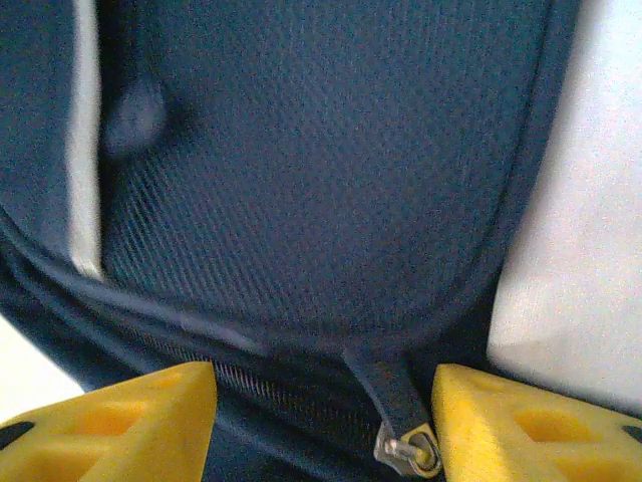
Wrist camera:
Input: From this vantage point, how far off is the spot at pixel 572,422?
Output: About 2.6 in
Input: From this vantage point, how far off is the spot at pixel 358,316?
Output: About 3.5 in
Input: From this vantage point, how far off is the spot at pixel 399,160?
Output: About 3.3 in
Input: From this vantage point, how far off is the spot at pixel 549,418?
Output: About 2.8 in
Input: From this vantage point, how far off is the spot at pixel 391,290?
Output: About 3.5 in
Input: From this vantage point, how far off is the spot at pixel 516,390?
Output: About 3.0 in
